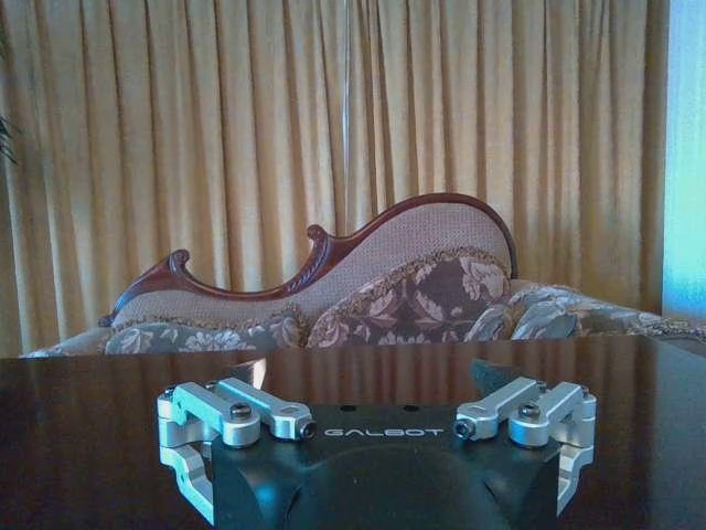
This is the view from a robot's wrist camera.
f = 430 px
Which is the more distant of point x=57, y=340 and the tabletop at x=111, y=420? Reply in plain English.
Point x=57, y=340 is more distant.
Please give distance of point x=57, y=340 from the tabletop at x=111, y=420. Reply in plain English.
Straight line: 234 centimetres.
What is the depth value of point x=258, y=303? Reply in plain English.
174 centimetres or so.
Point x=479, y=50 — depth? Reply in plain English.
Roughly 222 centimetres from the viewpoint.
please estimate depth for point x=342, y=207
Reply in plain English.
Roughly 225 centimetres from the viewpoint.
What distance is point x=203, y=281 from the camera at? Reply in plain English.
Roughly 228 centimetres from the viewpoint.
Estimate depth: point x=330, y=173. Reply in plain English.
The camera is 221 centimetres from point x=330, y=173.
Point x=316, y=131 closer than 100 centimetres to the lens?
No
